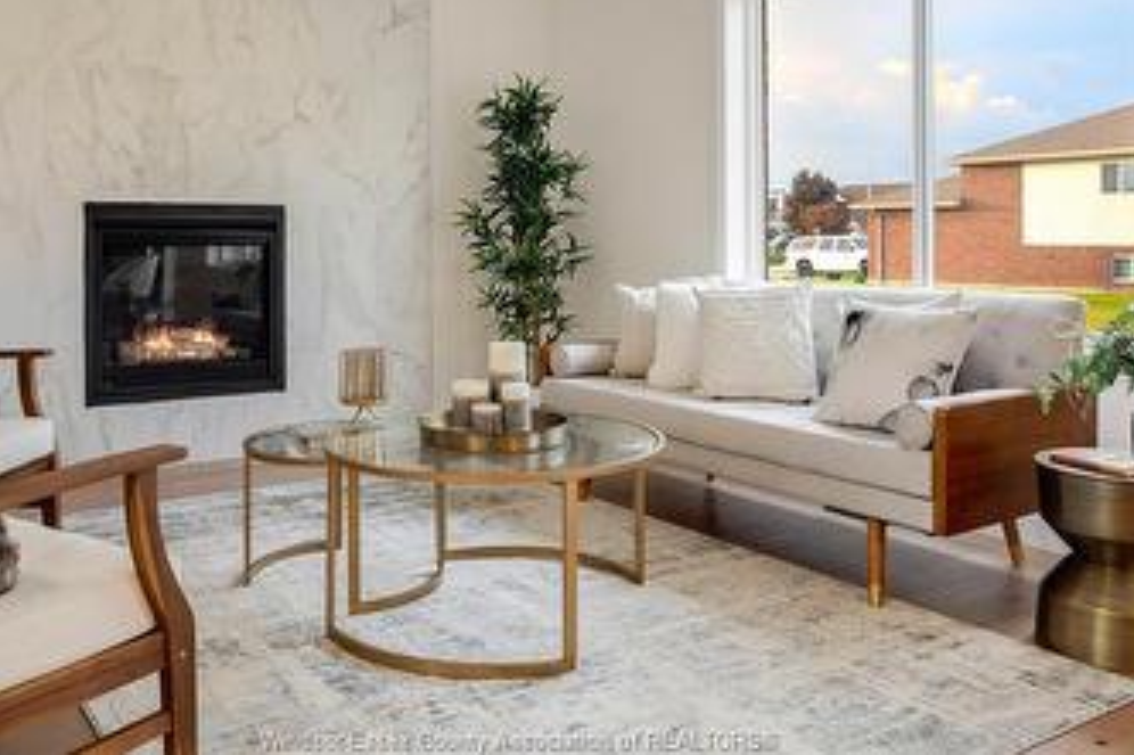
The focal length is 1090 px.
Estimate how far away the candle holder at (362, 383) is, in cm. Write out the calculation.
Endpoints: (362, 345), (362, 420)
Actual size ≈ 22.7 cm
Size in pixels = 420 - 345 = 75 px
Distance from the camera = focal length * actual size / size in pixels = 1090 * 22.7 / 75 = 329.9 cm
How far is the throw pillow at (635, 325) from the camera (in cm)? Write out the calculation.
Endpoints: (635, 285), (634, 378)
Actual size ≈ 38.4 cm
Size in pixels = sqrt((635 - 634)^2 + (378 - 285)^2) = 93 px
Distance from the camera = focal length * actual size / size in pixels = 1090 * 38.4 / 93 = 450.1 cm
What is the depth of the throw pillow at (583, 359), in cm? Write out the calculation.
Endpoints: (550, 360), (614, 358)
Actual size ≈ 27.1 cm
Size in pixels = sqrt((614 - 550)^2 + (360 - 358)^2) = 64 px
Distance from the camera = focal length * actual size / size in pixels = 1090 * 27.1 / 64 = 461.5 cm
